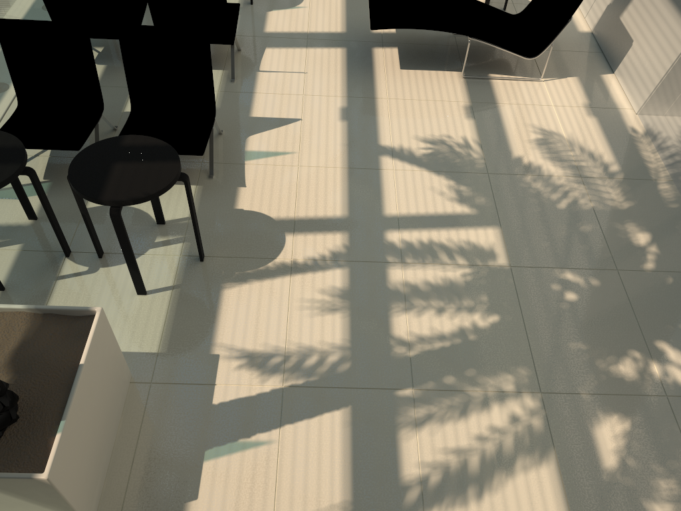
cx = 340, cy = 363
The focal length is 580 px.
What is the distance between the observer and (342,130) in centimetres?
532

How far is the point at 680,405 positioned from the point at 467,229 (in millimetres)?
1975

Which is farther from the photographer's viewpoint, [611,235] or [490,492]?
[611,235]

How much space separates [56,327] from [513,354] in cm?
278

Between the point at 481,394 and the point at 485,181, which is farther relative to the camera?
the point at 485,181

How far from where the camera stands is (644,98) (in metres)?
5.60

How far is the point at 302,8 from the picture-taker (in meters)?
6.73

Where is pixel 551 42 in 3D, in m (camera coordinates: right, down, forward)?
(2.07, -3.14, 5.68)

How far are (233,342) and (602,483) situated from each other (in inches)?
95.1

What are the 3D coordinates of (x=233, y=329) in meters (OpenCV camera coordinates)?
(-0.72, -0.23, 3.89)

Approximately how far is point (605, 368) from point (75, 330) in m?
3.26

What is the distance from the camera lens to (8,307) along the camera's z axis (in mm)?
3088

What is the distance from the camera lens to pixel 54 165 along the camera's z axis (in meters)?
4.83

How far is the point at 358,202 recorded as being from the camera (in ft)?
15.5

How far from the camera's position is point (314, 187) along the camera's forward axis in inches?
189

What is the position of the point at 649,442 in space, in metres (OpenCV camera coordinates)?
(1.88, 0.48, 3.53)

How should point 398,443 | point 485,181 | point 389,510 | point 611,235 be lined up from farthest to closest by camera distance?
1. point 485,181
2. point 611,235
3. point 398,443
4. point 389,510

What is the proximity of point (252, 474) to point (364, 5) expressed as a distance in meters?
6.06

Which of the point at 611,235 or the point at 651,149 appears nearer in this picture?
the point at 611,235

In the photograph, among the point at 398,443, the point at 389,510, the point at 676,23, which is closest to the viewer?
the point at 389,510

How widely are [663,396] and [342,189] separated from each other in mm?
2856

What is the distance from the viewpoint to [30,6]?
5627 mm

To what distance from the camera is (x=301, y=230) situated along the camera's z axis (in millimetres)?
4499
